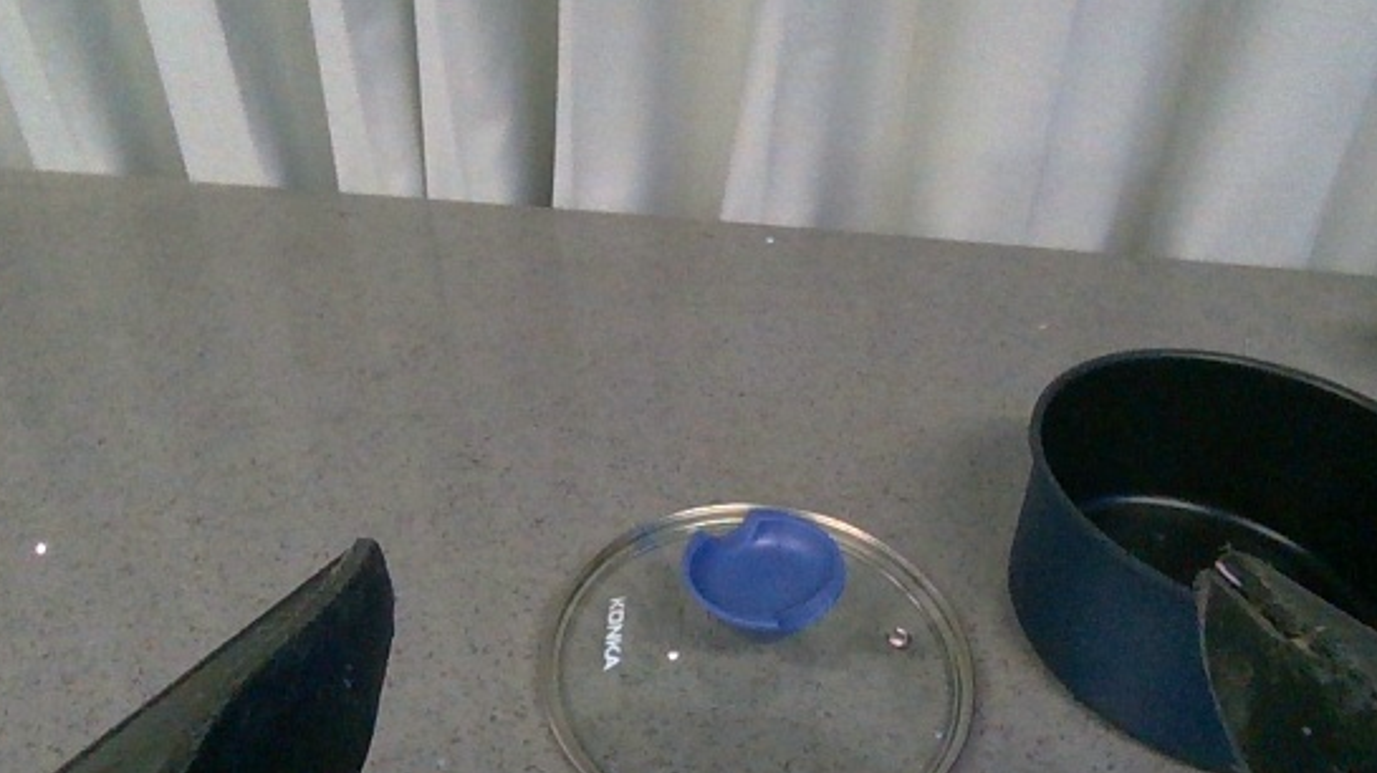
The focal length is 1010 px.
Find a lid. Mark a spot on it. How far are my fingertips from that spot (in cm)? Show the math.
Where the fingertips would meet: at (781, 583), depth: about 10.2 cm
Lid: at (759, 683), depth: about 39.1 cm
Ahead = object depth - fingertip depth = 39.1 - 10.2 = 28.9 cm
Right of the fingertips: about 1.7 cm
Down from the fingertips: about 10.0 cm
Distance = sqrt(ahead^2 + right^2 + down^2) = sqrt(28.9^2 + 1.7^2 + 10.0^2) = 30.6 cm
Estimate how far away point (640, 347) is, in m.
0.61
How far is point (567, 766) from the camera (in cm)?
35.8
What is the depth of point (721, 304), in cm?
65.3
